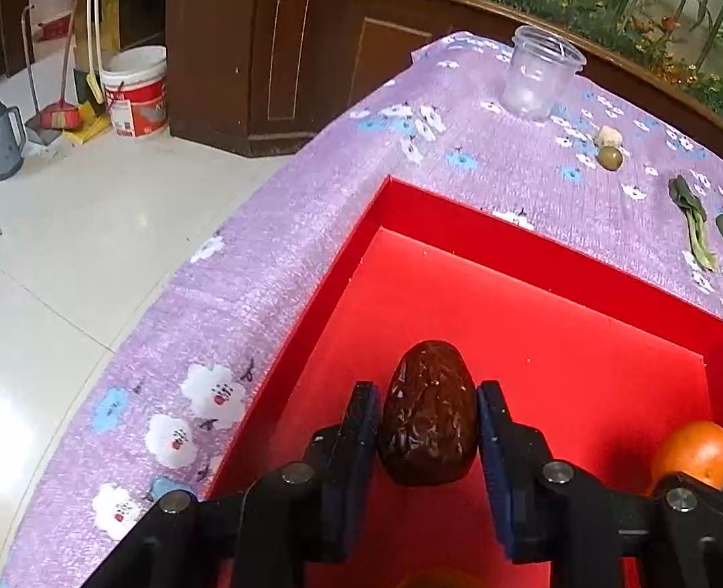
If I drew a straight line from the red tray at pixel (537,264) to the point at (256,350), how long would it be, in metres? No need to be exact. That's roughly 0.15 metres.
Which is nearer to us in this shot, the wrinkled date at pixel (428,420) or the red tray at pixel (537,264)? The wrinkled date is in front.
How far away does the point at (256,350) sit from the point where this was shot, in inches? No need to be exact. Approximately 6 inches.
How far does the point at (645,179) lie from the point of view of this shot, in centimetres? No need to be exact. That's 34 centimetres.
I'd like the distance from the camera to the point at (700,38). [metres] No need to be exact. It's 0.76 metres away.
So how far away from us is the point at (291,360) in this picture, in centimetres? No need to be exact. The camera is 15 centimetres from the point at (291,360).
